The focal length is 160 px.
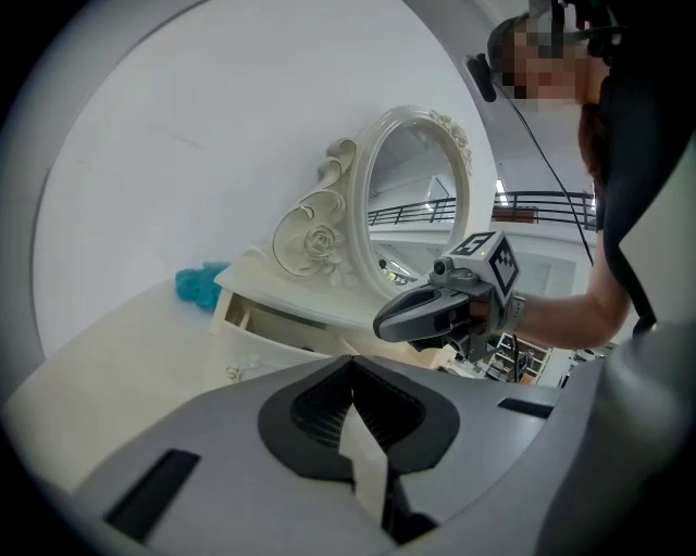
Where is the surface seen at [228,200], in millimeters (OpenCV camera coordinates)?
(-230, -146, 253)

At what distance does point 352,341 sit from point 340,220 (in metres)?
0.295

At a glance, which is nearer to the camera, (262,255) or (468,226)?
(262,255)

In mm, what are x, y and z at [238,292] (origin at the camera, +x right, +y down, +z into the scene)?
(-126, 17, 165)

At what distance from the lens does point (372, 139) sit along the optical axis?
306 mm

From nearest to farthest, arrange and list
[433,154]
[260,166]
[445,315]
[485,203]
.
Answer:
[445,315] < [260,166] < [433,154] < [485,203]

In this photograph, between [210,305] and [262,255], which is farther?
[262,255]

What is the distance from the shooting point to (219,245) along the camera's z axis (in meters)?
0.259

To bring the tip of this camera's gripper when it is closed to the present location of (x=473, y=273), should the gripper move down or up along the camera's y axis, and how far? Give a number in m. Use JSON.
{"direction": "up", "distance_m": 0.058}

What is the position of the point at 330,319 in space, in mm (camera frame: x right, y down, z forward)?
(-28, 59, 224)

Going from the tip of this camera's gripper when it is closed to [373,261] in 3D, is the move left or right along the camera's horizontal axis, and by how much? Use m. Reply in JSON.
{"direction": "right", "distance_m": 0.046}

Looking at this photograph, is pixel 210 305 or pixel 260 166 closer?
pixel 210 305

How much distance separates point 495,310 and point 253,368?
23.9cm

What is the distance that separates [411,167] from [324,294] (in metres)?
0.467

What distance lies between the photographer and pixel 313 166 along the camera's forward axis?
0.315m

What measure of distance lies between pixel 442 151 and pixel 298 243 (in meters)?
0.636

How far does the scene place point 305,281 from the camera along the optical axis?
32.6 cm

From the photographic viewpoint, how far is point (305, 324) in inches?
9.26

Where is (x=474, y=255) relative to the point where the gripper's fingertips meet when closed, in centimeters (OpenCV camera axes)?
(13.3, -7.8, 4.9)

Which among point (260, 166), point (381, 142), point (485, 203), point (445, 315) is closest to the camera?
point (445, 315)

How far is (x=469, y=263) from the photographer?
16.6cm

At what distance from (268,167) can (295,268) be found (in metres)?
0.215

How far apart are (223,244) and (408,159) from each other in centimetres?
54.1

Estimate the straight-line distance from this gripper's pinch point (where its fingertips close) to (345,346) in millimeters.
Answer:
121

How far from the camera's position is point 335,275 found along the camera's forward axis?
358 millimetres

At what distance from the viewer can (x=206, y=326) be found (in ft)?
0.708

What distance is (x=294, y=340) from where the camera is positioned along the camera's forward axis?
0.231 meters
